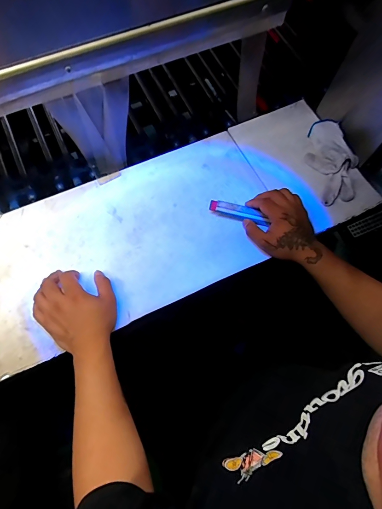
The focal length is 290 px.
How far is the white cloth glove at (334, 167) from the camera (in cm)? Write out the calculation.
Endpoints: (315, 121), (349, 201)
Real size: about 17.7 cm
Size in pixels = sqrt((349 - 315)^2 + (201 - 121)^2) = 87 px
Depth = focal length * real size / size in pixels = 290 * 17.7 / 87 = 59.0 cm
